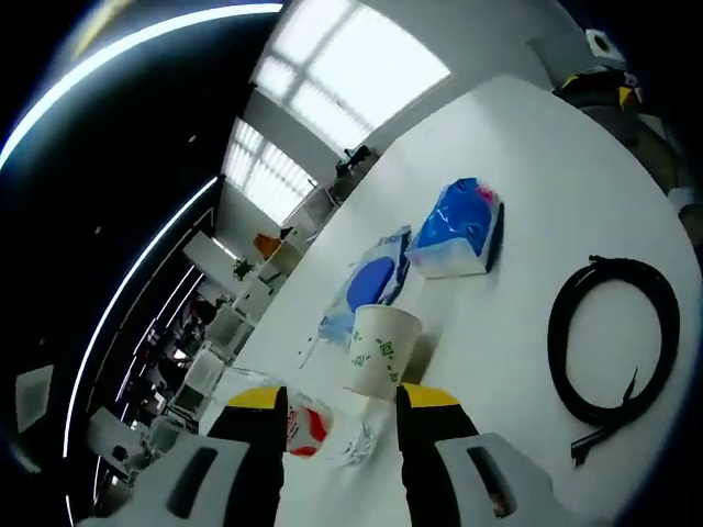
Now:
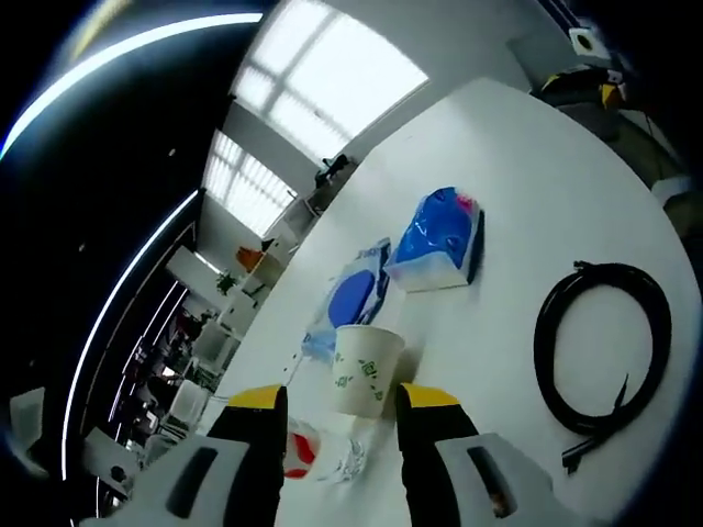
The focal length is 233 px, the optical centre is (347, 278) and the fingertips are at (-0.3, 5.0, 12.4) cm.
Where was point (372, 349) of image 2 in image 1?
[391, 330]
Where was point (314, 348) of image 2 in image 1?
[331, 331]
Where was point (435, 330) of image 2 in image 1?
[452, 317]
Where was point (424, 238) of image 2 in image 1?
[446, 224]
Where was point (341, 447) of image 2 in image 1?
[352, 428]
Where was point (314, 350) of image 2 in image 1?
[331, 333]
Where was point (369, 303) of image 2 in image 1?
[388, 289]
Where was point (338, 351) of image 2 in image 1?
[357, 330]
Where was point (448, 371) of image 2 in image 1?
[464, 358]
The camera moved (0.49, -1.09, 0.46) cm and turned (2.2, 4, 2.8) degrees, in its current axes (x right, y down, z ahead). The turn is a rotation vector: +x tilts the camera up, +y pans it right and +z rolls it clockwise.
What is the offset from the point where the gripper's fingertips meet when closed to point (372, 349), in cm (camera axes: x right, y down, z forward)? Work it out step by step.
Match in image 1: (391, 330)
Lens distortion: too large to triangulate
Estimated depth ~ 20.7 cm
Right of the camera ~ 2.3 cm
Down from the camera ~ 6.6 cm
Offset = (right, down, depth) - fingertips = (2.3, 6.6, 20.7) - (-0.3, 5.0, 12.4) = (2.6, 1.6, 8.3) cm
Between the fingers? no
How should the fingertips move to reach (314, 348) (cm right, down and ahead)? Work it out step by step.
Match in image 1: (331, 331)
Lens distortion: small
Without the rotation = (331, 331) rotated by (-2.2, -4, -2.8) degrees = (317, 342)
Disparity in y = 342 - 348 = -6 px, too small to triangulate
Estimated depth ~ 35.7 cm
Right of the camera ~ -5.3 cm
Down from the camera ~ 11.2 cm
Offset = (right, down, depth) - fingertips = (-5.3, 11.2, 35.7) - (-0.3, 5.0, 12.4) = (-5.0, 6.2, 23.3) cm
Between the fingers? no
